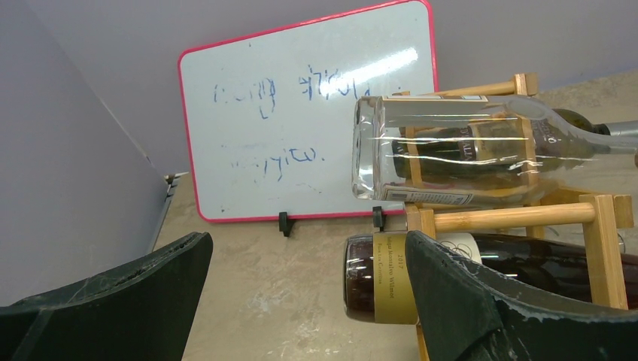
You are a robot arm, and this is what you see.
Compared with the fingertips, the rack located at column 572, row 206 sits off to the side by 6 inches to the right.
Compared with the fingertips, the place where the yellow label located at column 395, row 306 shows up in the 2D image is lower.
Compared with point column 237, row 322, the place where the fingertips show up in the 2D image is higher.
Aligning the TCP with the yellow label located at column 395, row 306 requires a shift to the right.
